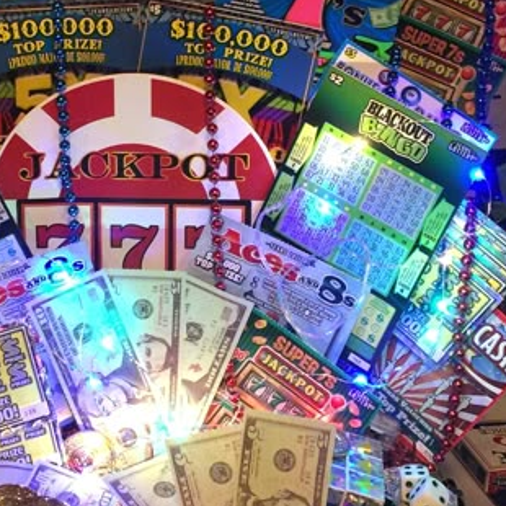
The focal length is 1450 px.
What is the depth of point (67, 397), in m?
0.854
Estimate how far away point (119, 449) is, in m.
0.840
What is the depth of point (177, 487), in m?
0.816
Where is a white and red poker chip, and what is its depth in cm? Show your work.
Location: (133, 146)
Edges: (2, 146), (266, 149)
Apparent span = sqrt((266 - 2)^2 + (149 - 146)^2) = 264 px
Real span ≈ 16.0 cm
Distance = focal length * real span / apparent span = 1450 * 16.0 / 264 = 87.9 cm
